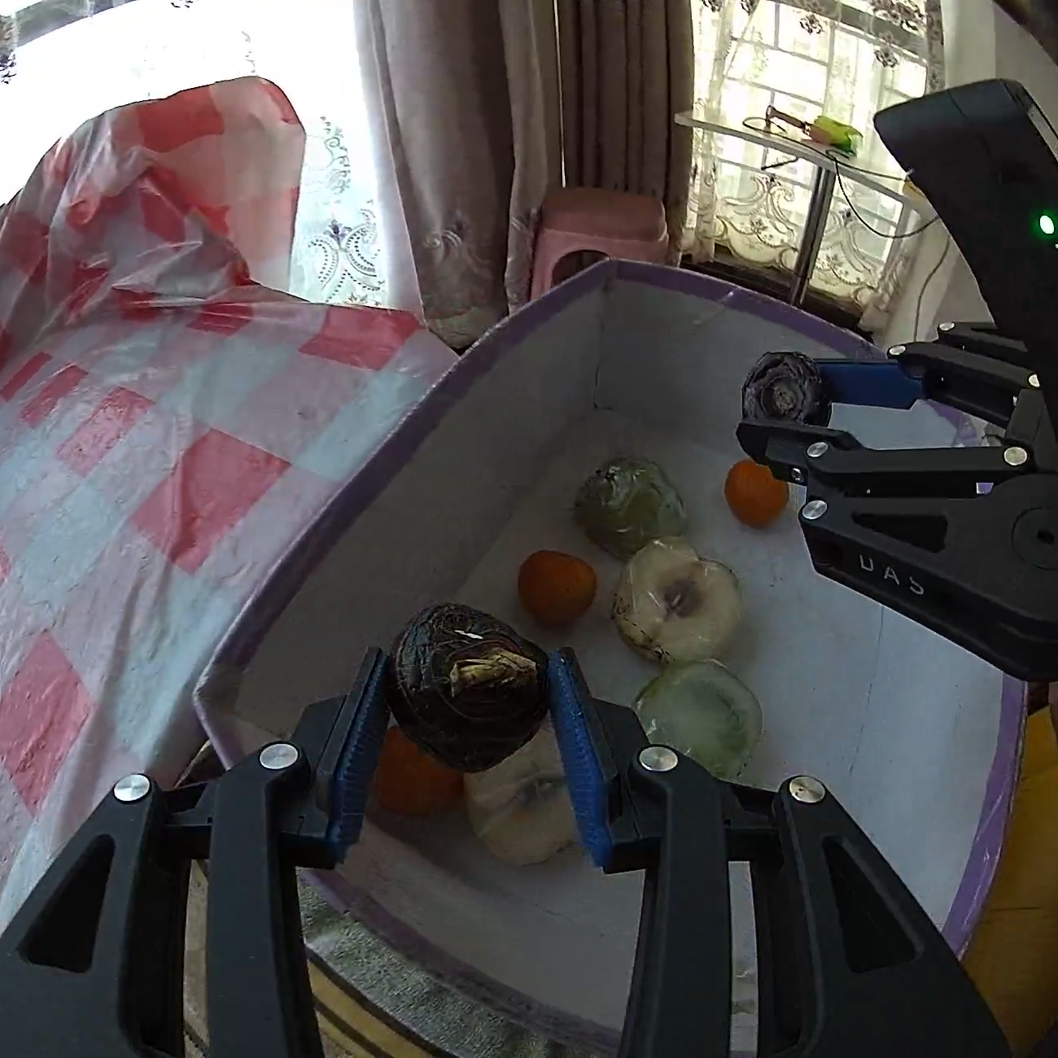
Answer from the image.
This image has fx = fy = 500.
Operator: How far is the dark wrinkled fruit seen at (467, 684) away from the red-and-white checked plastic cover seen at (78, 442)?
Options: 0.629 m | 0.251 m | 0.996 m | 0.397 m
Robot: 0.251 m
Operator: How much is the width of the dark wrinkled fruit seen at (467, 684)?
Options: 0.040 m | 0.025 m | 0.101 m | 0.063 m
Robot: 0.040 m
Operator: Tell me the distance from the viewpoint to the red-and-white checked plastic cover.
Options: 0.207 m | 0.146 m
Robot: 0.207 m
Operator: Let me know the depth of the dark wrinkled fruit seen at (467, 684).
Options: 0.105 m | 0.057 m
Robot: 0.105 m
